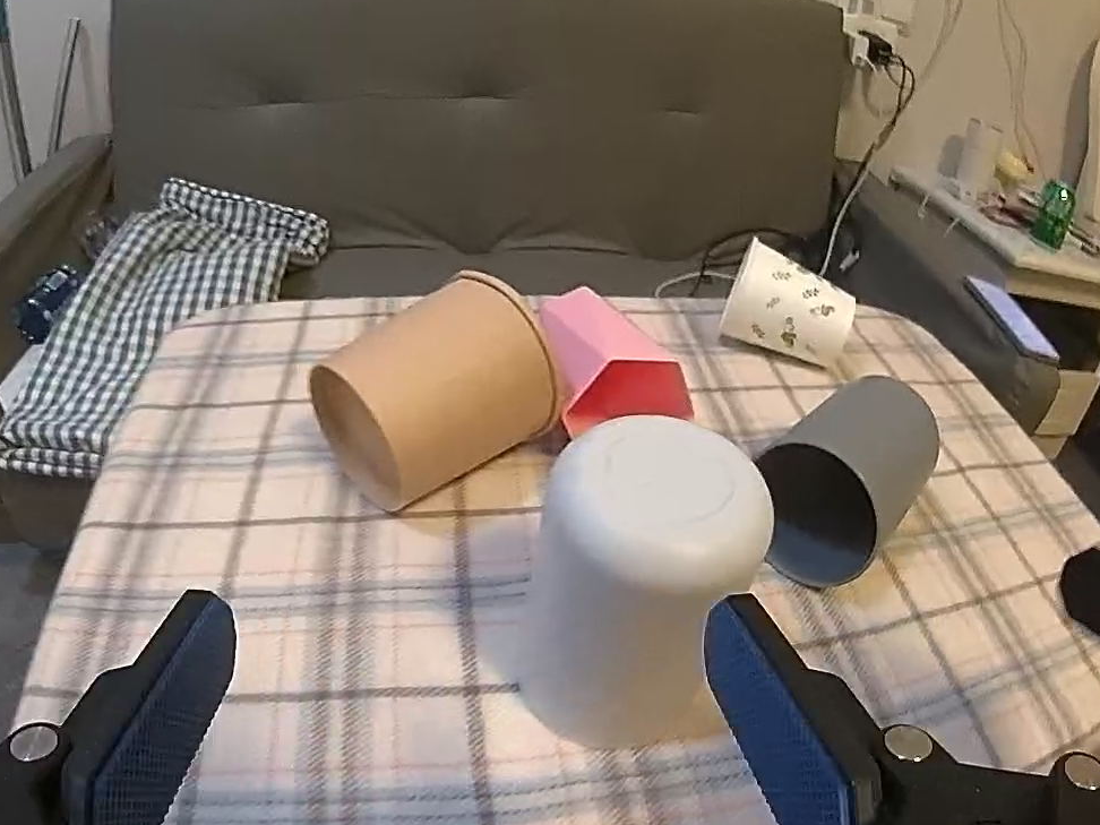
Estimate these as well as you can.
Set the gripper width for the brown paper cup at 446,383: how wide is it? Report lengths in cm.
7.5 centimetres
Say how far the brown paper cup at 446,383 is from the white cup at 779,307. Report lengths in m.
0.244 metres
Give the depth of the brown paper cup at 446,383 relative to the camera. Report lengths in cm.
28.4 centimetres
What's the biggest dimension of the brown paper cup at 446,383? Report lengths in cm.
11.1 centimetres
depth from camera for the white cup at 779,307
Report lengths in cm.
40.4 centimetres
